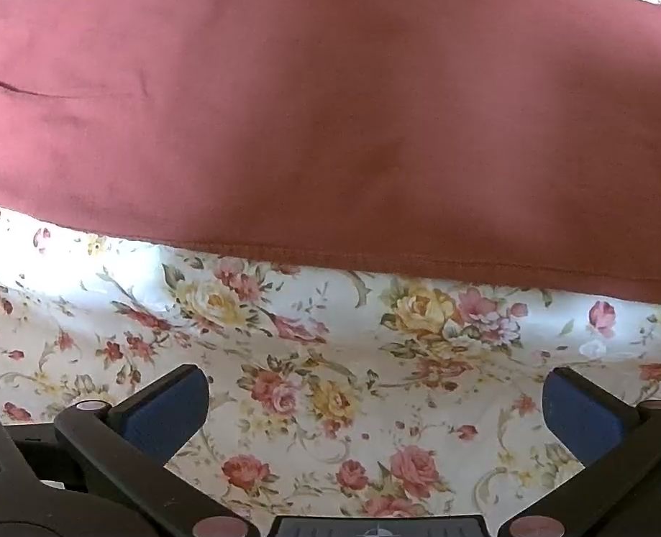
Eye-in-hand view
Query: Tell me the distance from the viewpoint to the surface at x=190, y=29. Use inches. A rough figure will do.
Result: about 10 in
Query: Where in the image do you see a floral sheet, and how far from the camera (in inches)?
Result: x=309, y=387, 8 in
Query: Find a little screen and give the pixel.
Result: can't see any little screen
Query: camera to the surface at x=395, y=19 distance pls
Use inches. A rough figure will do.
Result: about 9 in
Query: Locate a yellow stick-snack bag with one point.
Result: yellow stick-snack bag not visible
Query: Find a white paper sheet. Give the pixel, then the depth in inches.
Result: no white paper sheet visible
